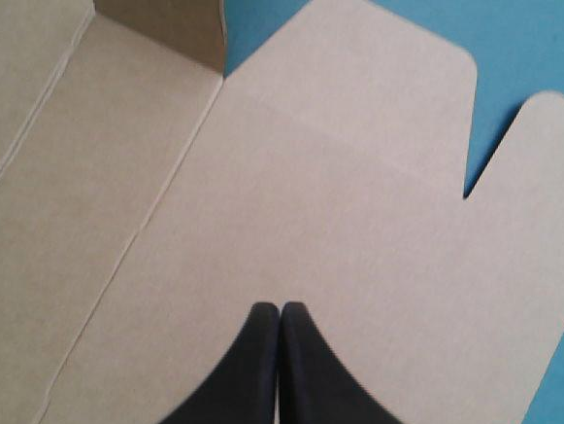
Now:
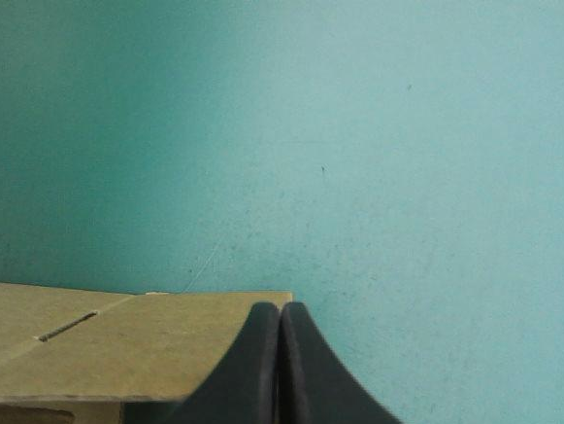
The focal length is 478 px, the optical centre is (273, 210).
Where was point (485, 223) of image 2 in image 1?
out of view
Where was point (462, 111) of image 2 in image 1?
out of view
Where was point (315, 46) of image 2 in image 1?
out of view
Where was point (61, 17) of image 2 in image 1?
out of view
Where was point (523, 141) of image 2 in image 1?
out of view
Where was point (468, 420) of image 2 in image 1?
out of view
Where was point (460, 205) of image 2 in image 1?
out of view
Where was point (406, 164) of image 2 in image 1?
out of view
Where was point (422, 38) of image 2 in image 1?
out of view
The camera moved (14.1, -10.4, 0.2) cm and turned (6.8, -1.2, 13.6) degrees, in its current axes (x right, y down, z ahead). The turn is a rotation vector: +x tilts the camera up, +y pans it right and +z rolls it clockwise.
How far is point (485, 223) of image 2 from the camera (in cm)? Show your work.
Same point in image 1: out of view, so can't triangulate
Estimated depth ≈ 33.7 cm
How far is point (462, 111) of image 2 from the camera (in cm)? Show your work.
Same point in image 1: out of view, so can't triangulate
Estimated depth ≈ 35.2 cm
